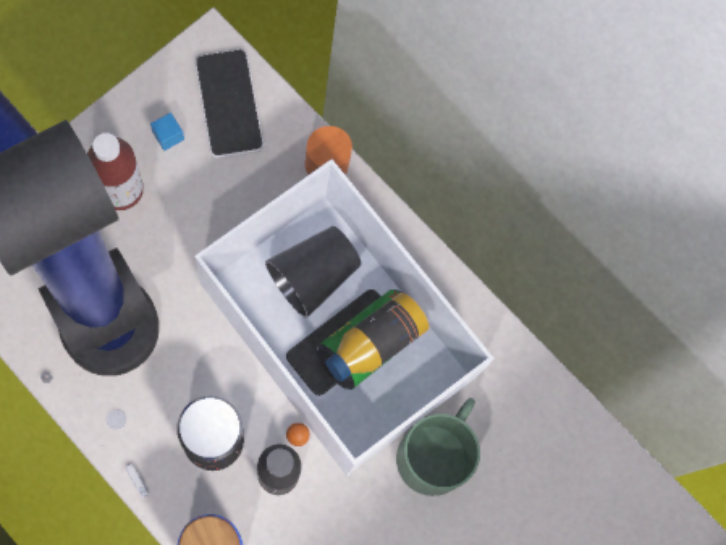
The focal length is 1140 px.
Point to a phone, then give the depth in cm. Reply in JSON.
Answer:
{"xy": [228, 104], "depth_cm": 148.4}

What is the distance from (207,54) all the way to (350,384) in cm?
48.9

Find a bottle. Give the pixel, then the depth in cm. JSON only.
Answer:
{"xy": [117, 170], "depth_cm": 133.3}

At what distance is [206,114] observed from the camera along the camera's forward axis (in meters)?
1.477

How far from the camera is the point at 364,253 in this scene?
1449 mm

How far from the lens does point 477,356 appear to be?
1337mm

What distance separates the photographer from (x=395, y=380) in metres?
1.407

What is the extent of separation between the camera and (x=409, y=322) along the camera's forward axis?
4.244 feet

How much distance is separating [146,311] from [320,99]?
1323 millimetres

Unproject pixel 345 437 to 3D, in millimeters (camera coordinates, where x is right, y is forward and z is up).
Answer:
(-21, 1383, -200)

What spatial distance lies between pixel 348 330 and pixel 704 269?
53.8cm

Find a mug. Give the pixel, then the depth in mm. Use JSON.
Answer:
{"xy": [438, 453], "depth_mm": 1386}

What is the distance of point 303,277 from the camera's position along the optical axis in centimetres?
134.7

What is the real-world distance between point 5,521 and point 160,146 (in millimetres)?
1076

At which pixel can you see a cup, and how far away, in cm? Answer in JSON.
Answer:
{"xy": [314, 269], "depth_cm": 135.4}

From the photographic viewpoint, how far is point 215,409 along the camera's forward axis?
1271mm

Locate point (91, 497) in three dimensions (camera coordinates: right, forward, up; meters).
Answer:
(-0.539, 2.223, -0.447)

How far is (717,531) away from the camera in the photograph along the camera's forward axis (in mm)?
1395
